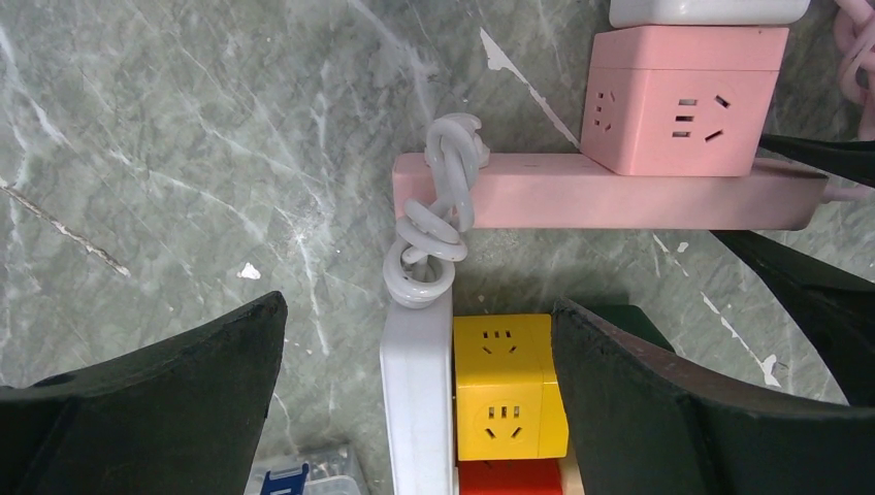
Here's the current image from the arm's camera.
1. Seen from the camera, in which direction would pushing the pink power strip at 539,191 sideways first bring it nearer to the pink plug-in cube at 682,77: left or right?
right
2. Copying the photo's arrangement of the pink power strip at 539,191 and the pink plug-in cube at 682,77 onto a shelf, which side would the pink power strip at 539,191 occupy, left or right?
left
